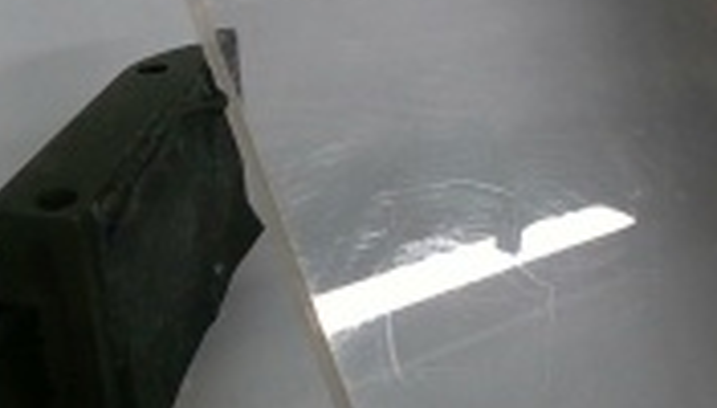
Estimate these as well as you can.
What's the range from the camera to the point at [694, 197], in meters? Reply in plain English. The point at [694, 197] appears at a camera distance of 0.142 m.
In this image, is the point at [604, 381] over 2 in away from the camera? yes
